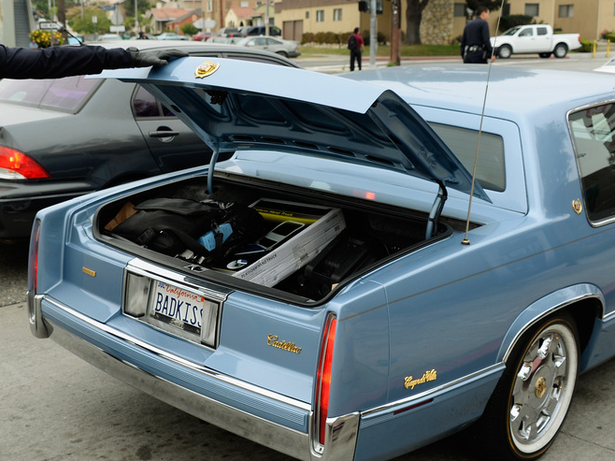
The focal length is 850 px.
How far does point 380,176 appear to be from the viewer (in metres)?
3.81

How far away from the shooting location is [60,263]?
12.1 ft

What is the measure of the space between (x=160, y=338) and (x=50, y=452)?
0.83 m

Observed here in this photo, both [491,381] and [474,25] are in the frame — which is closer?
[491,381]

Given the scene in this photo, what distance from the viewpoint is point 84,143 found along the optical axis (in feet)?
19.3

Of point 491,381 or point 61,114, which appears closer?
point 491,381

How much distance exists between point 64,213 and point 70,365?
3.68 ft

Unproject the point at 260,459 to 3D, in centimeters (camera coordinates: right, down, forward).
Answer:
(-20, 98, 357)

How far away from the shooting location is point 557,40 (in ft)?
149

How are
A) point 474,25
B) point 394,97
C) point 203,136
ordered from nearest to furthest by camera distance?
1. point 394,97
2. point 203,136
3. point 474,25

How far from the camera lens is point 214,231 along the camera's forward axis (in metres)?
3.85

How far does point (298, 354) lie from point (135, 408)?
5.05ft

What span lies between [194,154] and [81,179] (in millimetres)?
912

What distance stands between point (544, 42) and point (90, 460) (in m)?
44.4

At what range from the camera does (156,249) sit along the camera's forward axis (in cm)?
366

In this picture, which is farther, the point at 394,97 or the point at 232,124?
the point at 232,124

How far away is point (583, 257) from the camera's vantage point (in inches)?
138

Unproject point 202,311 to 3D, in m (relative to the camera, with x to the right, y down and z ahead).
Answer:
(-0.39, 0.30, 3.09)

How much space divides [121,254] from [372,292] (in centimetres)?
122

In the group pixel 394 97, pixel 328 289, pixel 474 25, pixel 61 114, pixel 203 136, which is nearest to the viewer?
pixel 394 97

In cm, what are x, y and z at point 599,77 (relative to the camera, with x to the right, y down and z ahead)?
(147, -77, 443)

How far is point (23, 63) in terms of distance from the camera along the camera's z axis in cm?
333

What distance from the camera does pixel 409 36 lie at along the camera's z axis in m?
51.9
